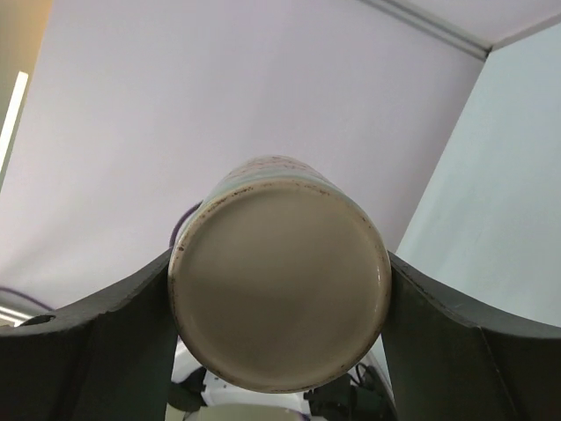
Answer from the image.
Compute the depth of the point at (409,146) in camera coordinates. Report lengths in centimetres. Seen from the camera, the point at (409,146) lies at a depth of 83.5 centimetres.
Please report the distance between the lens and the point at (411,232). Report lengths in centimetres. From where the picture was taken, the point at (411,232) is about 77.4 centimetres away.
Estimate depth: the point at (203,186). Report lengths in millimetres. The camera sees the point at (203,186) at a depth of 833 millimetres.
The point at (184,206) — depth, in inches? From where the picture was taken, the point at (184,206) is about 33.1 inches away.
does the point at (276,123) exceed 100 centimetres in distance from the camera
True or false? False
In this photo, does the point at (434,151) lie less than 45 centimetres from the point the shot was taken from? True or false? False
